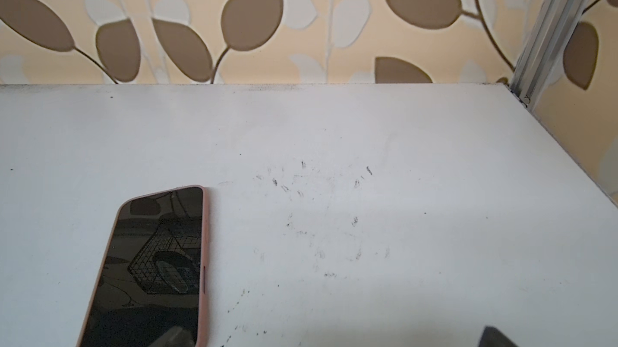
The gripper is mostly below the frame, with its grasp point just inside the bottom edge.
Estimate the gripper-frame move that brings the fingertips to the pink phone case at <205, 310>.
8.7 centimeters to the left, 8.0 centimeters down, 8.2 centimeters forward

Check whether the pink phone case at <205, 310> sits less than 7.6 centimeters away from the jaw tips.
no

